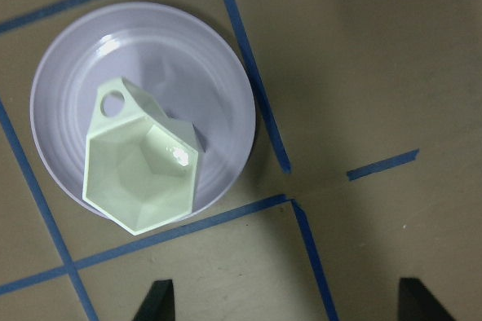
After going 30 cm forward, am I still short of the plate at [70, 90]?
No
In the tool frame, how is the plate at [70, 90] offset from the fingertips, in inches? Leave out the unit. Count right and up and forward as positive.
[-7.3, 3.6, 7.8]
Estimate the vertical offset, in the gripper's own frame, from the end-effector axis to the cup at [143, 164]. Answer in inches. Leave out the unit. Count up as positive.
0.9
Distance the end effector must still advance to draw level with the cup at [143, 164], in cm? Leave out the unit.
18.8
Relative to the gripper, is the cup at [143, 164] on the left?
Yes
